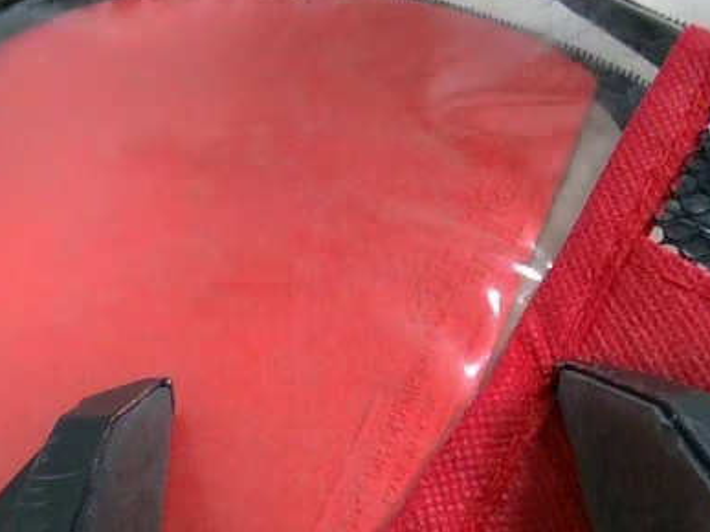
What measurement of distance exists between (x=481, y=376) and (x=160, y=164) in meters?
0.079

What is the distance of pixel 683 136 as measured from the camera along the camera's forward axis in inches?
4.85

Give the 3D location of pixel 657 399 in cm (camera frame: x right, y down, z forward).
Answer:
(3.3, 1.5, 8.2)

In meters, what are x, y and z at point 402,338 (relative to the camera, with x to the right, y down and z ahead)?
(0.007, 0.012, 0.117)

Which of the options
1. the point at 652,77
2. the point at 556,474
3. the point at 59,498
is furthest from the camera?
the point at 652,77

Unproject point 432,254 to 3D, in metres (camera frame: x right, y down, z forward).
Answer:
(0.013, -0.002, 0.127)

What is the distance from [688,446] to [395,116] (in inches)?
3.80

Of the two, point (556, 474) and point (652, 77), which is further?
point (652, 77)

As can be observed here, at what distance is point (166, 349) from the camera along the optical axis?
0.117 m

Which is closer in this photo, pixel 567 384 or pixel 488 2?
pixel 567 384

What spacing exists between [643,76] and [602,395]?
7.6 cm

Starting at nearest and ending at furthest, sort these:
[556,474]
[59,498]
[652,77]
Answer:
[59,498]
[556,474]
[652,77]

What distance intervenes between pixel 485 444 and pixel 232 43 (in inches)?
4.56

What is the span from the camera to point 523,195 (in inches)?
5.29

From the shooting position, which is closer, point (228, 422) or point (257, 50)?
point (228, 422)

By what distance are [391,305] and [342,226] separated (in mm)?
20

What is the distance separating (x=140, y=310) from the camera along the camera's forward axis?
12.3 cm

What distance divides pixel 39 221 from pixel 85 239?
0.013 meters

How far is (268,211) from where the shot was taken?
0.447 ft

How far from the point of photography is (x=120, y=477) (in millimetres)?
73

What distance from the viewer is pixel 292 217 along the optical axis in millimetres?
135

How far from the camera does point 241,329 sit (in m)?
0.120

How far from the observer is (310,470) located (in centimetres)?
10.3
